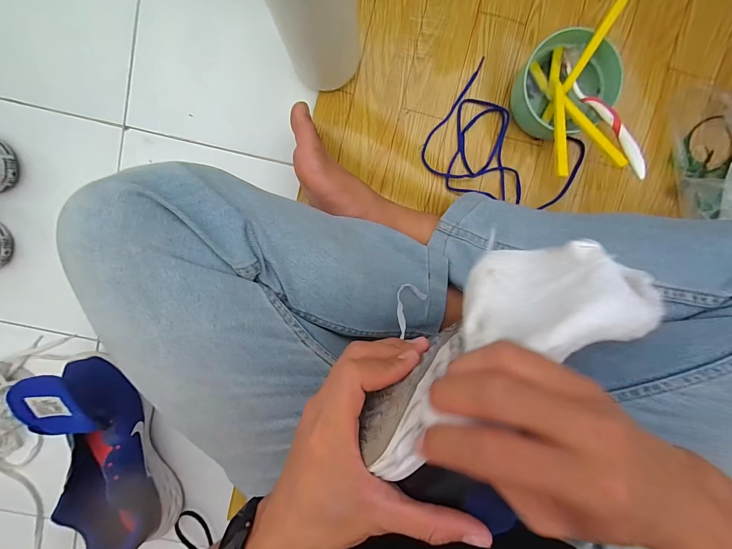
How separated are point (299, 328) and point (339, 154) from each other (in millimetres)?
246

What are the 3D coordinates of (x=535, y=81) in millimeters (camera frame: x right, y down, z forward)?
(211, -240, 408)

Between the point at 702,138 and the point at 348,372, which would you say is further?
the point at 702,138

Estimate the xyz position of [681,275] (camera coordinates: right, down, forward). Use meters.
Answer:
(0.257, 0.001, 0.267)

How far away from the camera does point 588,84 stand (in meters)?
0.406

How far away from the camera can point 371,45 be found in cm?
41.8

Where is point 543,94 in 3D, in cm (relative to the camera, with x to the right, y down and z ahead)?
(22.1, -22.3, 40.7)

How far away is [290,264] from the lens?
283 mm

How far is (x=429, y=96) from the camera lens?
42.7 centimetres

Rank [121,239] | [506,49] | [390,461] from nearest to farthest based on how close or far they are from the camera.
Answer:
[390,461], [121,239], [506,49]

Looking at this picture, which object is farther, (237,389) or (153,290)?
(237,389)

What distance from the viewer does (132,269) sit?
221 millimetres

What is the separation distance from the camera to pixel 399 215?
0.389m

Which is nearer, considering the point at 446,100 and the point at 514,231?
the point at 514,231

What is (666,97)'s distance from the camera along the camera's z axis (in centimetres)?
42.2

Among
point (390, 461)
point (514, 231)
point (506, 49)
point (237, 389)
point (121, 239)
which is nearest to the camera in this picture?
point (390, 461)

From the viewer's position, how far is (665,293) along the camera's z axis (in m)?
0.270

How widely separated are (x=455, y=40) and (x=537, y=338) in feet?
1.326

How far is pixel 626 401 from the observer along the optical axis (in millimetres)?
278

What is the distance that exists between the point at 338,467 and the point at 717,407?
294 millimetres

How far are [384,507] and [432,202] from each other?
35.2 centimetres

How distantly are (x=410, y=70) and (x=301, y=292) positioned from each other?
32.7 cm

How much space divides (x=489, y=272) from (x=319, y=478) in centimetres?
17.2
